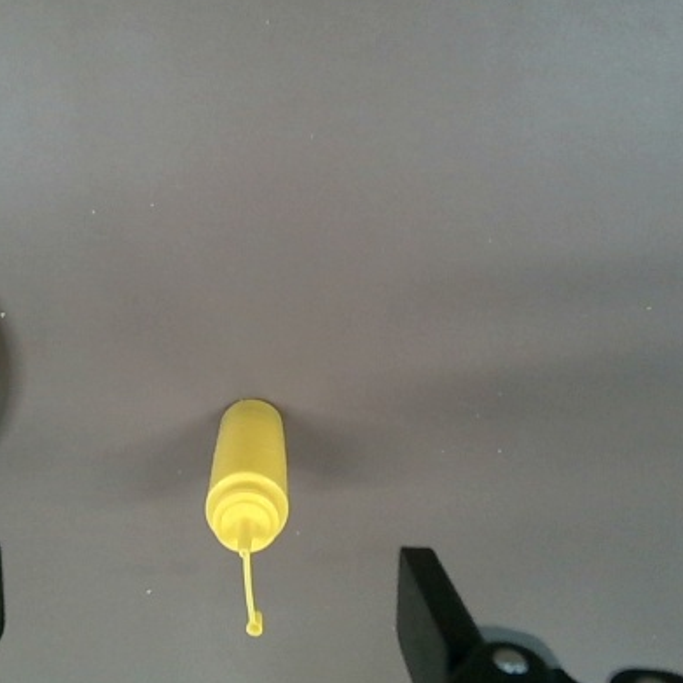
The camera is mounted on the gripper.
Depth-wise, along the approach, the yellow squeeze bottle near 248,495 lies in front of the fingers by 20.9 cm.
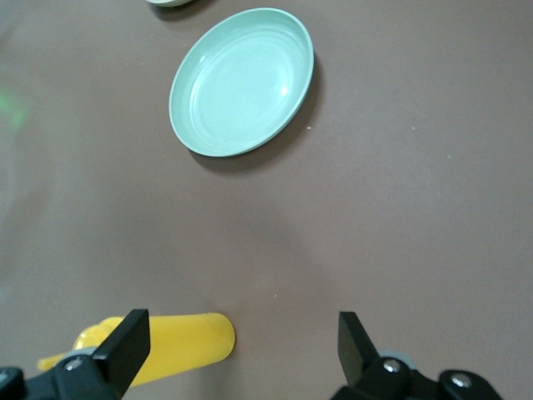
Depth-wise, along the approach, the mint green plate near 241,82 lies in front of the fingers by 26.8 cm.
